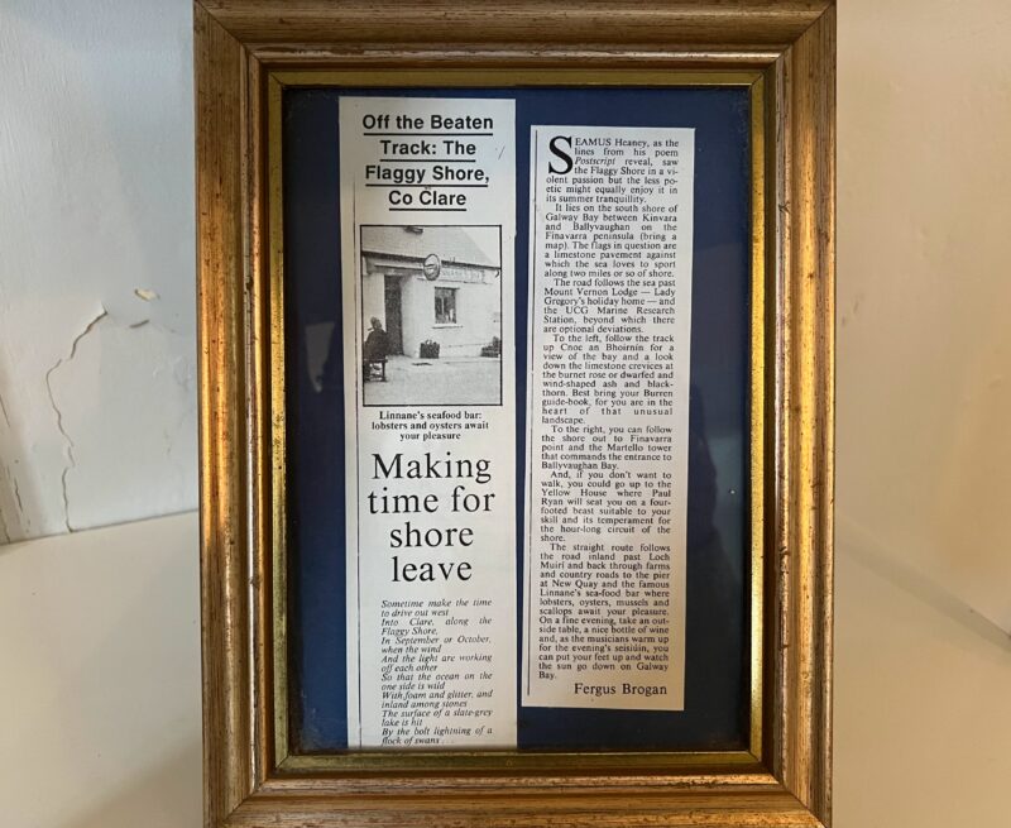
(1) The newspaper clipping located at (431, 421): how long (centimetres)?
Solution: 19.6 cm
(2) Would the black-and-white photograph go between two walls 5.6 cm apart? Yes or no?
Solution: yes
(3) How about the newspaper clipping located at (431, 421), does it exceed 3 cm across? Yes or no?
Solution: yes
